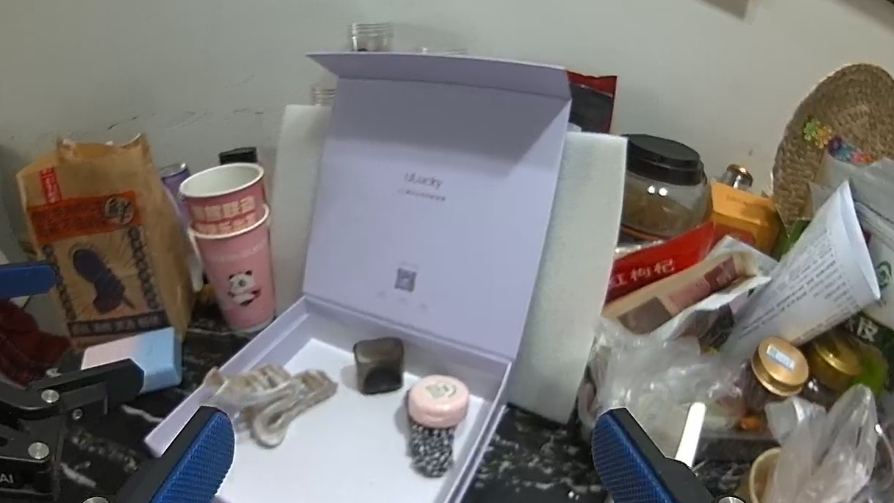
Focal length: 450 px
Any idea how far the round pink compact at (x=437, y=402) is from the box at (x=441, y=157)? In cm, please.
20.4 cm.
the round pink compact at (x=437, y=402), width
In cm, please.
4.9 cm.
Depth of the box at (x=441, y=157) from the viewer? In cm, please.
37.7 cm.
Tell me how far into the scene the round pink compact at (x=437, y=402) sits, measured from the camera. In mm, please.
349 mm.
